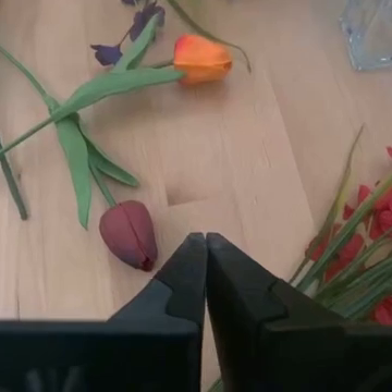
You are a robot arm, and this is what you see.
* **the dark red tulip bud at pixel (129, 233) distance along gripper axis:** 9.1 centimetres
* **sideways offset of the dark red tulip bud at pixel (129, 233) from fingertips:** left: 3.4 centimetres
